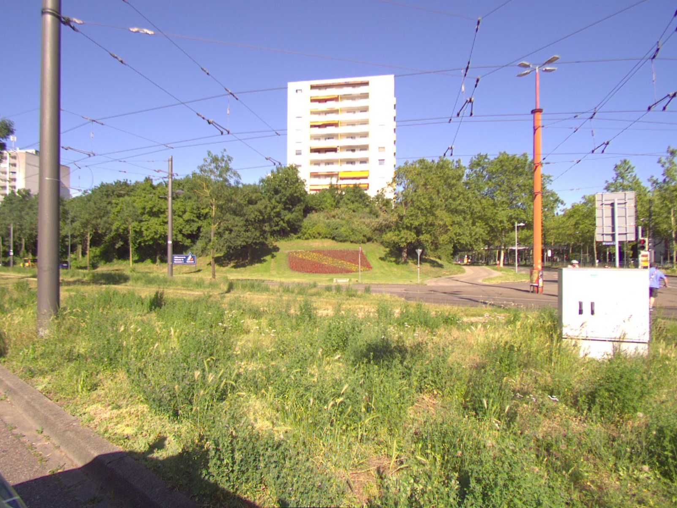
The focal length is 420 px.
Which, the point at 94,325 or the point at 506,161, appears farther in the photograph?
the point at 506,161

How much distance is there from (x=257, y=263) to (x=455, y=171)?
44574mm

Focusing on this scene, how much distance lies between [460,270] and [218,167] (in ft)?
125

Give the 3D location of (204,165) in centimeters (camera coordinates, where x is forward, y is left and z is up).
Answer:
(2427, 789, 502)

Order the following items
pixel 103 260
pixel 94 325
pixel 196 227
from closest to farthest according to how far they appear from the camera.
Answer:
pixel 94 325 < pixel 196 227 < pixel 103 260

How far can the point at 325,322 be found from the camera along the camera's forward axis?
1027 cm

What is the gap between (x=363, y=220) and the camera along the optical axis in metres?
57.5

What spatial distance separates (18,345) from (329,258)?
42.5 m

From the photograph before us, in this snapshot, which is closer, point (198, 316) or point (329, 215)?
point (198, 316)

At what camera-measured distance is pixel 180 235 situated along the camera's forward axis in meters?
59.0

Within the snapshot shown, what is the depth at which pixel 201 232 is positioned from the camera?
53.8 meters

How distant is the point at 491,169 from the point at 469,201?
6.69 meters

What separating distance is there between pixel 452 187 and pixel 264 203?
42.0 m

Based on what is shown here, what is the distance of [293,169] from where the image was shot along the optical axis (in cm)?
5305

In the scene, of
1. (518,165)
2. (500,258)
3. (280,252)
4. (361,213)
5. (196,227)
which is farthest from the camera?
(500,258)

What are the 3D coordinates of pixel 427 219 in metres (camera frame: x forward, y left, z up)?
(45.99, -9.43, 3.66)

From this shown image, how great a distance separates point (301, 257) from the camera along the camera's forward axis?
159 feet

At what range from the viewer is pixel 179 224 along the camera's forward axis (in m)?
52.5

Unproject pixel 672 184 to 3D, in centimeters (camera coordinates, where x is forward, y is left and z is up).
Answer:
(4692, -3508, 709)

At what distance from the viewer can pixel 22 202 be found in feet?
162

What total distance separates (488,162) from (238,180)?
201 ft

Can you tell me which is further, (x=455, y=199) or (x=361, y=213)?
(x=455, y=199)

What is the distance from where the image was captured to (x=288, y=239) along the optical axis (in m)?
53.8
